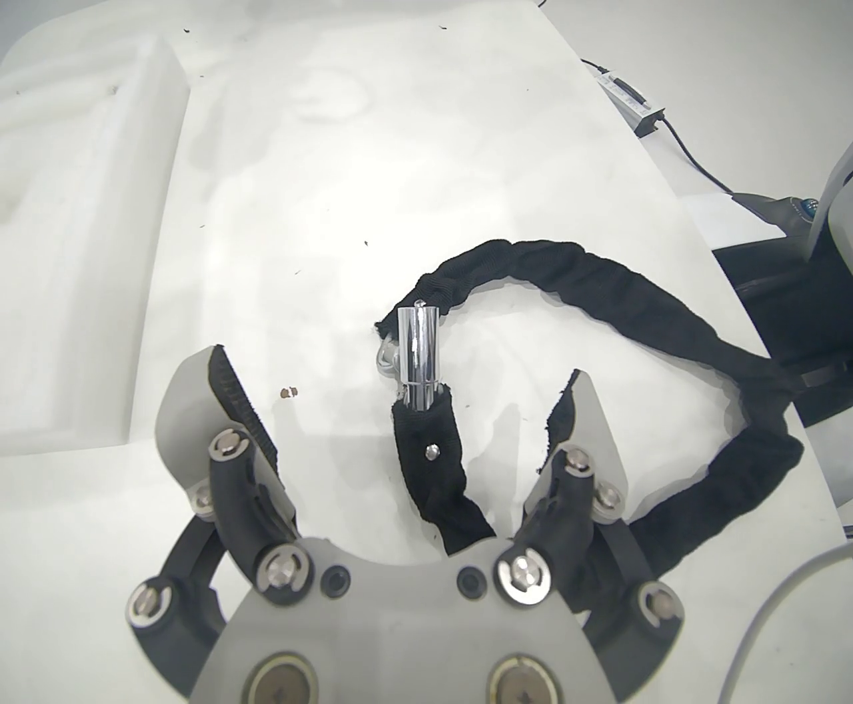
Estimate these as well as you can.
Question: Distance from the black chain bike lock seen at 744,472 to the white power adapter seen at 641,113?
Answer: About 141.7 centimeters

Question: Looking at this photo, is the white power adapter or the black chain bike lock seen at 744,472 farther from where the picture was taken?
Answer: The white power adapter

